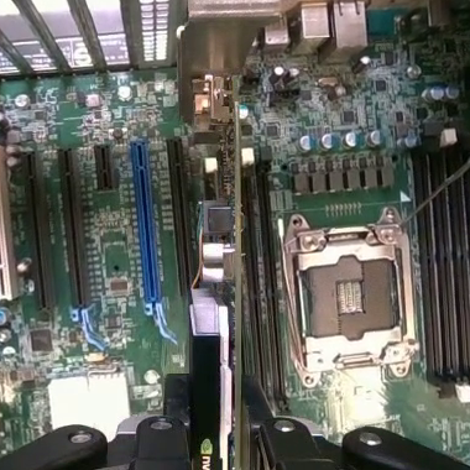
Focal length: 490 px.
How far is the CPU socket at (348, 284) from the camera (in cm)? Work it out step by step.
True span ≈ 8.2 cm
Edges: (344, 228), (355, 366)
Span in the image = sqrt((355 - 344)^2 + (366 - 228)^2) = 138 px
Distance from the camera = focal length * true span / span in the image = 490 * 8.2 / 138 = 29.1 cm
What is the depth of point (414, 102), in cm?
28.5
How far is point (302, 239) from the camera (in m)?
0.280
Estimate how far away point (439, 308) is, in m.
0.290
